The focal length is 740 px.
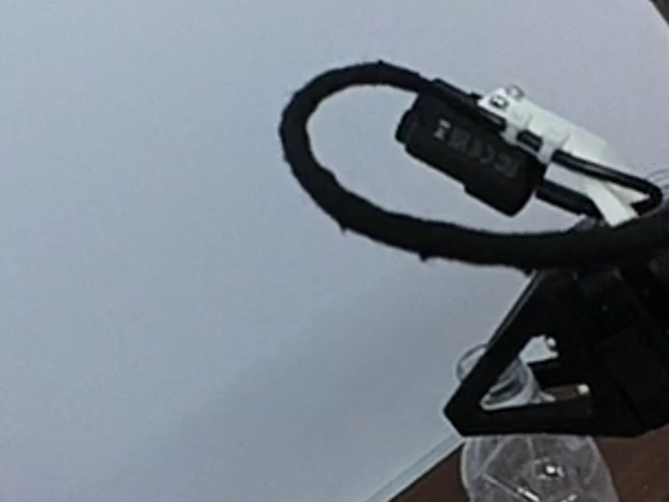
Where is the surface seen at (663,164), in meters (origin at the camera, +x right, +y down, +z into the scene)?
(0.340, -0.096, 0.716)

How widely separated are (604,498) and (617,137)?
46.9 cm

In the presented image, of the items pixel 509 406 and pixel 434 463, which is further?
pixel 434 463

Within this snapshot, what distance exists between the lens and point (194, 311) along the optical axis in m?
0.538

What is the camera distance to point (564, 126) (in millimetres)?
231

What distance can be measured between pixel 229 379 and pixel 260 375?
0.025 meters

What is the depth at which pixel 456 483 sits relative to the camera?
0.571 meters

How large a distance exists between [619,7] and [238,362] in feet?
1.593

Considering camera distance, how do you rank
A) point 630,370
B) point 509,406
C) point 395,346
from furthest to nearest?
point 395,346, point 509,406, point 630,370

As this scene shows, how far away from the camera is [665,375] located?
8.32 inches

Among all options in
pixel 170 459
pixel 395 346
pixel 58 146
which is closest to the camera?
pixel 58 146

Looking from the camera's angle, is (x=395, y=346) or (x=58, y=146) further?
(x=395, y=346)

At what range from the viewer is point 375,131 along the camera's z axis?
1.885ft

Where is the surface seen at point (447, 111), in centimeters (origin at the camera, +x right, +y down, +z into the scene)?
(3.7, -4.7, 24.4)

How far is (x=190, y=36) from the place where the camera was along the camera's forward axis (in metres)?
0.506

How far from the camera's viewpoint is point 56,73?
0.472 m

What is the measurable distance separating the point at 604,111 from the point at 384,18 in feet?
0.816

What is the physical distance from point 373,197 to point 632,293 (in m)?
0.379

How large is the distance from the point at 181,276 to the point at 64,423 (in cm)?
13.7

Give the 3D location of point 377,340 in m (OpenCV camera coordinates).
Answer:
(0.035, 0.073, 0.603)

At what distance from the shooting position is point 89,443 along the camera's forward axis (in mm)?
515

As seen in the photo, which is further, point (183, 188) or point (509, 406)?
point (183, 188)

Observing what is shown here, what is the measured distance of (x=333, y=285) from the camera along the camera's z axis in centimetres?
58.0
